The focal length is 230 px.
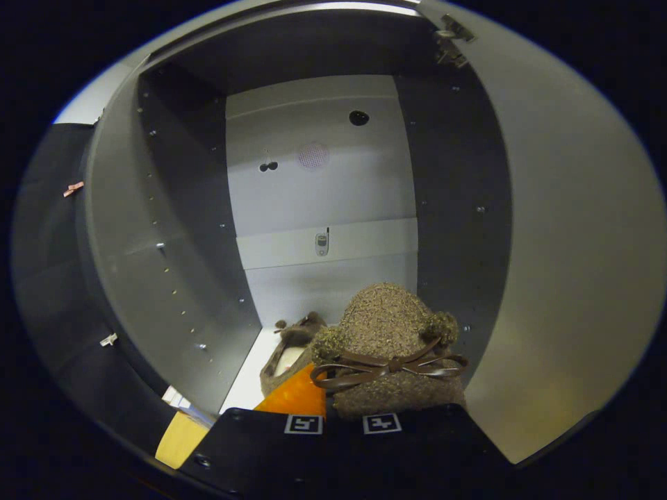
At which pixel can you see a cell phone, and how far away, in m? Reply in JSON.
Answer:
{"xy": [322, 244], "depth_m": 0.414}

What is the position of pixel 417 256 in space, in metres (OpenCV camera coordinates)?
(0.160, 0.014, 0.415)

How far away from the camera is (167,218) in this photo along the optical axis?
0.774ft

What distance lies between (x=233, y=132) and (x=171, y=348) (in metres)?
0.423

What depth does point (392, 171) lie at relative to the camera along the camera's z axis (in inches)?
14.61

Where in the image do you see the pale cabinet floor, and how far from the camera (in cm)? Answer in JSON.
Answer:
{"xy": [244, 389], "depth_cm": 26.7}

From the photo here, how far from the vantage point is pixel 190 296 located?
265 mm

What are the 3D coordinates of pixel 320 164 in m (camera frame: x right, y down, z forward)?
(-0.023, -0.172, 0.372)

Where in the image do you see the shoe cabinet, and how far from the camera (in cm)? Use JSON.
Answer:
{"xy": [171, 264], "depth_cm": 23.9}

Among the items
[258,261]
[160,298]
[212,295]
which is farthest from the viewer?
[258,261]

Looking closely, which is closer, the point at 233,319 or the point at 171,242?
the point at 171,242

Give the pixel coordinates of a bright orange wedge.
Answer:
(298, 397)

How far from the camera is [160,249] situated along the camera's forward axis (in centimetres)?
22.0

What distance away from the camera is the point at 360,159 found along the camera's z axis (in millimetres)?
367

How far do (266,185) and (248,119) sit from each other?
6.37 inches

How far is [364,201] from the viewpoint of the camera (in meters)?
0.389

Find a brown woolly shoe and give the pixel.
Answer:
(390, 347)

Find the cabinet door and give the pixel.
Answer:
(574,264)

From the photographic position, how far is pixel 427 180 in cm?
30.4

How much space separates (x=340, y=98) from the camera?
332 millimetres

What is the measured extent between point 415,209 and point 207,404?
50.5 cm

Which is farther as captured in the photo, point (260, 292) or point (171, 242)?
point (260, 292)

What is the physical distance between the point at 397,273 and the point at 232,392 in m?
0.383
